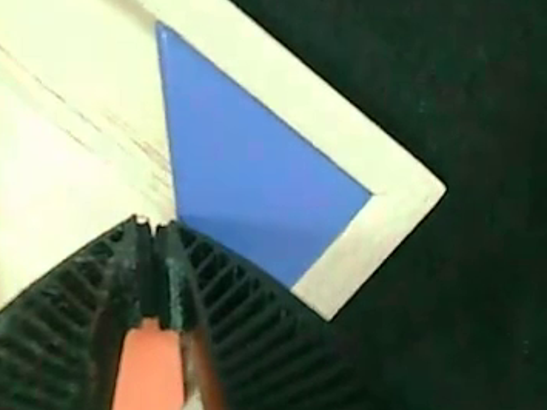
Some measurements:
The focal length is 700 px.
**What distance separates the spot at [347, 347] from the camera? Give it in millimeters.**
Close to 100 millimeters.

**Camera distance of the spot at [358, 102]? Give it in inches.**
Roughly 5.1 inches.

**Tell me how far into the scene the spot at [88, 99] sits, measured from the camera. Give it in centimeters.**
It's 12.2 centimeters away.

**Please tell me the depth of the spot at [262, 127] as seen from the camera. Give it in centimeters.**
I'd say 12.6 centimeters.

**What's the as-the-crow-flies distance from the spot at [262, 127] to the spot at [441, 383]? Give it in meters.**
approx 0.066 meters

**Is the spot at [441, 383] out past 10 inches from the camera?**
Nope

